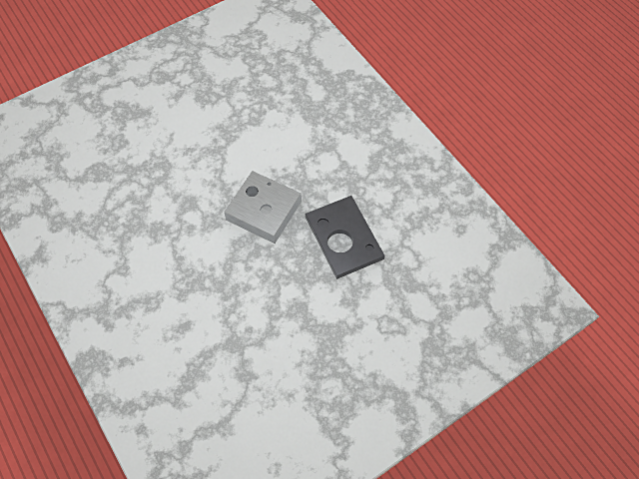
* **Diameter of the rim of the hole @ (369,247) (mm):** 14
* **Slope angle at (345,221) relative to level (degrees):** 0
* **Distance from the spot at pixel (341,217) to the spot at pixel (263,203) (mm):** 134
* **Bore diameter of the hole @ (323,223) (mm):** 20
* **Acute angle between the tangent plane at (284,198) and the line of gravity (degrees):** 90
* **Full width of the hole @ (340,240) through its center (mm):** 43
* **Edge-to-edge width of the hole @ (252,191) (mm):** 21
